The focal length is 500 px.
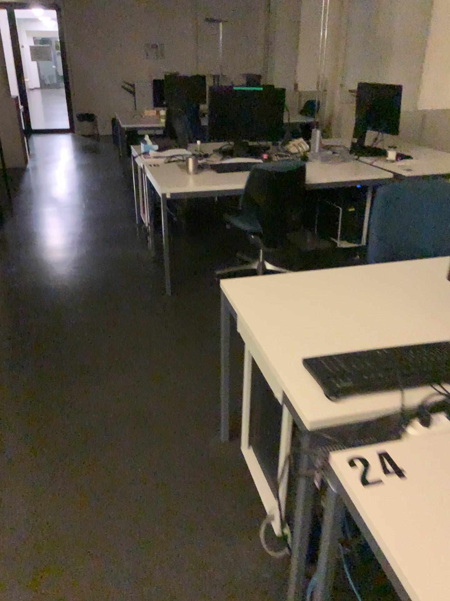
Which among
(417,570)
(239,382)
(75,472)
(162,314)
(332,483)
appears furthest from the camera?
(162,314)

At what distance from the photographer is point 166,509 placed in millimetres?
1773

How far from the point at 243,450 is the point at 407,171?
2764 mm

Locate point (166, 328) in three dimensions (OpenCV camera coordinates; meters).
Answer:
(-0.34, 0.21, 2.97)

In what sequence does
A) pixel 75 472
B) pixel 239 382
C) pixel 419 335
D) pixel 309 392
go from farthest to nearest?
pixel 239 382 > pixel 75 472 > pixel 419 335 > pixel 309 392

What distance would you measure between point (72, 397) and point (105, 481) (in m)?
0.58

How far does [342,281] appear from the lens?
176 centimetres

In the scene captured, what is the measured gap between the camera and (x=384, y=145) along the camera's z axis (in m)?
4.52

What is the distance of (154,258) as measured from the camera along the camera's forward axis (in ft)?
12.9

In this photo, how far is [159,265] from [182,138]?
157cm

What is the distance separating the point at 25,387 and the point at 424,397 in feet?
6.28

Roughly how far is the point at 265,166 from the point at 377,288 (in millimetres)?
1704

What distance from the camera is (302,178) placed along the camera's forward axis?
12.0 ft

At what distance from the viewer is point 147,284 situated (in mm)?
3561

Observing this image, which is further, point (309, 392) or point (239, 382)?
point (239, 382)

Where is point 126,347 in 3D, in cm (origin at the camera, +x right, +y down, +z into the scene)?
(-54, 30, 278)

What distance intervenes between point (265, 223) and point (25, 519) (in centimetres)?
215

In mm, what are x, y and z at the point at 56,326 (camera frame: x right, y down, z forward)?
(-999, 193, 2996)

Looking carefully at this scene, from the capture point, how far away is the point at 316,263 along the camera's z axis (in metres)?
3.80

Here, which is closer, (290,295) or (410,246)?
(290,295)

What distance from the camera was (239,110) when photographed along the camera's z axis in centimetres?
358

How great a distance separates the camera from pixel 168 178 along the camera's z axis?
3.38 meters
